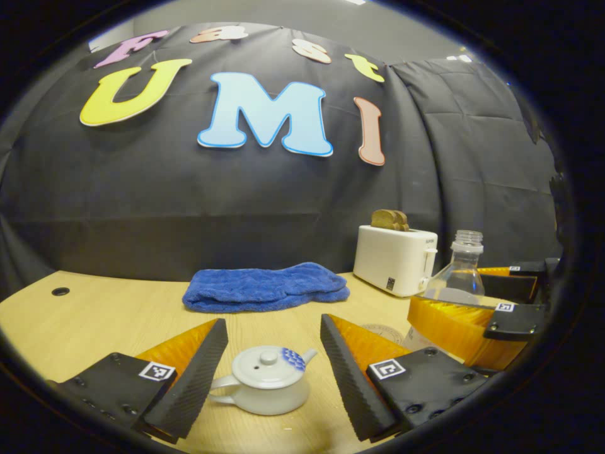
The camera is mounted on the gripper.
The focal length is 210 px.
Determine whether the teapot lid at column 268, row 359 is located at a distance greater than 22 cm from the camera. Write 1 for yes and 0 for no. 0
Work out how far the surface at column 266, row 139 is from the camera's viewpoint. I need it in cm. 49.0 cm
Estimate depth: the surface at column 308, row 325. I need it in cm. 31.2 cm
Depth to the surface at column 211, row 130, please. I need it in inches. 16.7 in
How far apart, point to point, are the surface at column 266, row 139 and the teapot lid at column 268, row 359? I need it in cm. 53.7 cm
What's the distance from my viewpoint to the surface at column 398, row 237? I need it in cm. 42.7 cm
